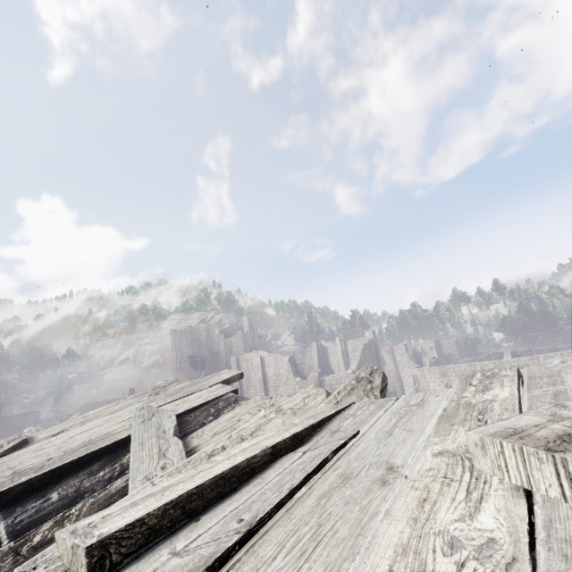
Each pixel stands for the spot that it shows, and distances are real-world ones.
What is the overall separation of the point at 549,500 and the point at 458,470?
617mm

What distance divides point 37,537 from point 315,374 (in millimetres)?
35892

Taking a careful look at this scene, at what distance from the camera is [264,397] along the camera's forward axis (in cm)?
465

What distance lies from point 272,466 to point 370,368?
2320 millimetres

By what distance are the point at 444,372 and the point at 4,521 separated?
34.9 meters

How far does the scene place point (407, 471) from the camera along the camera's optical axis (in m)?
1.60

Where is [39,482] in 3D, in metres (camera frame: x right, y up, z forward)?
(-2.69, -2.14, 3.12)

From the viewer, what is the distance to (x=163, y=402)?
4.89 metres

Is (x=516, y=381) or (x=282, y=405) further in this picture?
(x=282, y=405)

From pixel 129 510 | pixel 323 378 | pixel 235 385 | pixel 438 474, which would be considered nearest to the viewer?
pixel 438 474

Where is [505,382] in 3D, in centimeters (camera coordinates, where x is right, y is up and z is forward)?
(198, -87, 258)

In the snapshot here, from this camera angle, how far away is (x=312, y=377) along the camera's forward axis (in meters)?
36.9

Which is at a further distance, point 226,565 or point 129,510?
point 129,510

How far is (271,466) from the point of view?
7.50 ft

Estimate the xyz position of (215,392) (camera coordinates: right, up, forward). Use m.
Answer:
(-1.26, -1.91, 5.12)

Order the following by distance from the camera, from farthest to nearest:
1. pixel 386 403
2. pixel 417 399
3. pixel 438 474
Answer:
pixel 386 403
pixel 417 399
pixel 438 474

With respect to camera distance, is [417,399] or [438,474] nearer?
[438,474]

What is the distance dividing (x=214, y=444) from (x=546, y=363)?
3647 millimetres

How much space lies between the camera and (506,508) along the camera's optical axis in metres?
1.07

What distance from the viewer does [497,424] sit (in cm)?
124

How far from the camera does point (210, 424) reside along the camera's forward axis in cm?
402

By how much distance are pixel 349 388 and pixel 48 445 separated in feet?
13.5

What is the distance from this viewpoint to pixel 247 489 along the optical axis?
1996mm
